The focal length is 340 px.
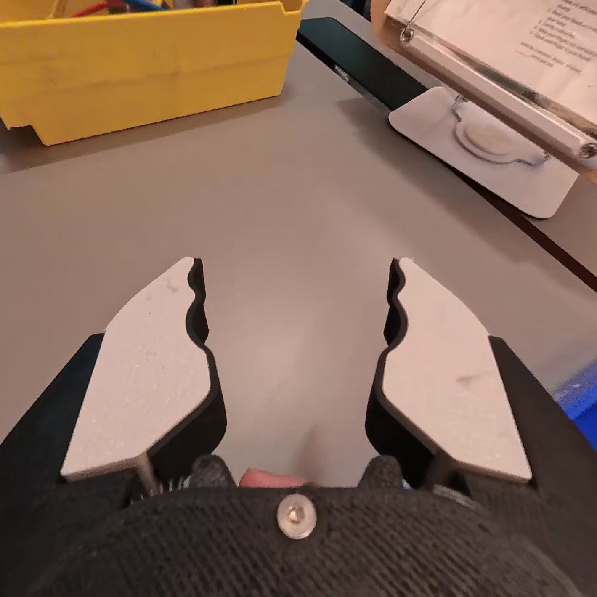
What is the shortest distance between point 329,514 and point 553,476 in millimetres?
41

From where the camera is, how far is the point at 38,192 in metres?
0.277

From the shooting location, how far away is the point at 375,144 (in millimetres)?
394

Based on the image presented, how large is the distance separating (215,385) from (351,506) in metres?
0.037

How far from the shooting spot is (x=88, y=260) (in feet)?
0.838

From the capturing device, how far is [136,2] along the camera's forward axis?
29.1 centimetres

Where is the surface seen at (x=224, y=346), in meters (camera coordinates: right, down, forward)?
(-0.053, 0.033, 0.241)

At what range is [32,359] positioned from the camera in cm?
21.5

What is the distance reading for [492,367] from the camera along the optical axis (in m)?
0.081

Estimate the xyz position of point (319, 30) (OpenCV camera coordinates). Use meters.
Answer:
(0.034, -0.433, 0.521)

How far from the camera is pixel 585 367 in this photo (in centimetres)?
28.6

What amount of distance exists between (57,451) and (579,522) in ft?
0.291

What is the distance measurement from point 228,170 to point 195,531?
0.328 meters

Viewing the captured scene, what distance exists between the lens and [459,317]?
0.314 ft

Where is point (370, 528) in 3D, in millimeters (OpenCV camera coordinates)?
(10, 33, 51)

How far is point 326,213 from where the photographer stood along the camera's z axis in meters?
0.324
